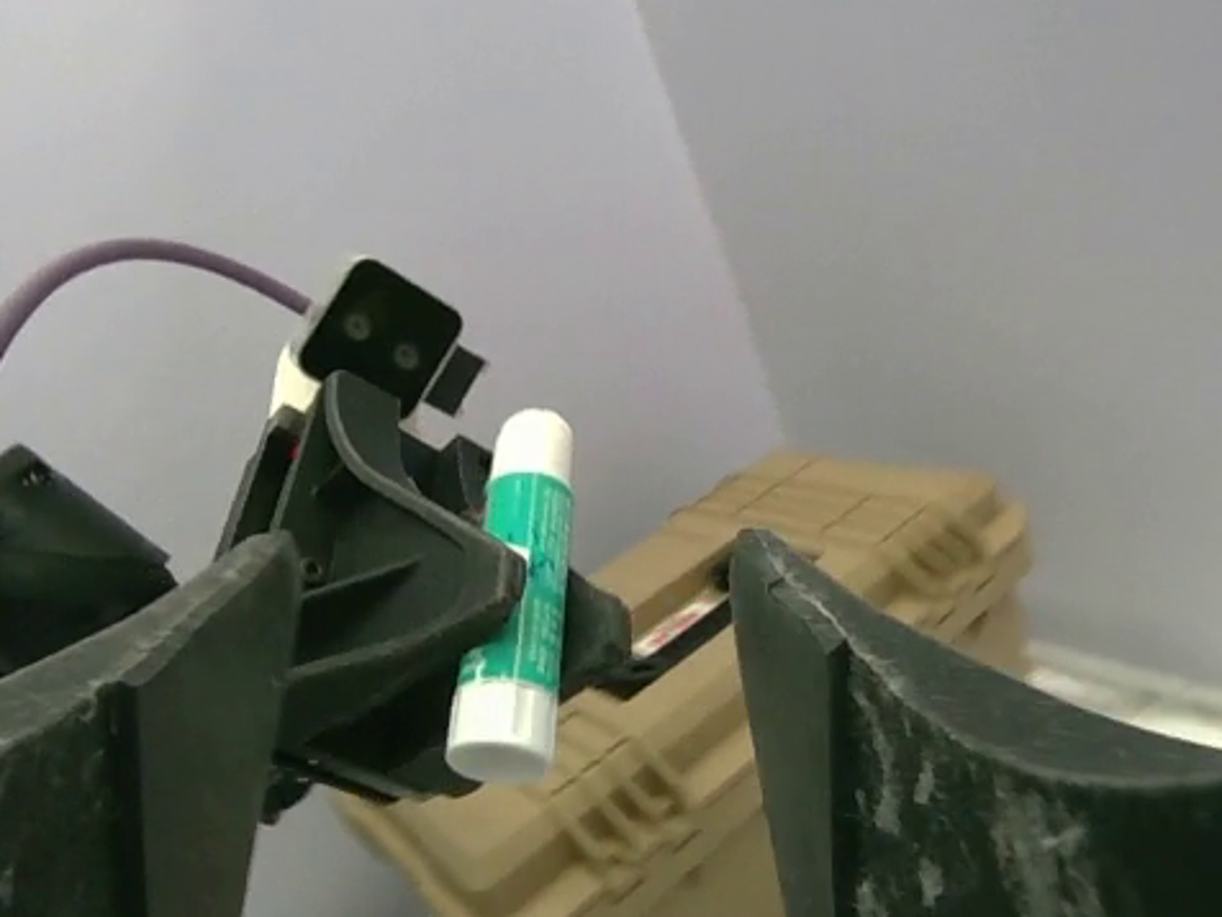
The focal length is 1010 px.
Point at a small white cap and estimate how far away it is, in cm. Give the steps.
Pixel: (501, 738)
Opposite edges: (449, 728), (552, 737)
Span in the image = sqrt((552 - 449)^2 + (737 - 728)^2) = 103 px
Physical span: about 1.8 cm
Depth = focal length * physical span / span in the image = 1010 * 1.8 / 103 = 17.7 cm
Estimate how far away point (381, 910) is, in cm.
80.9
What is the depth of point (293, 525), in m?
0.250
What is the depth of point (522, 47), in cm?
81.8
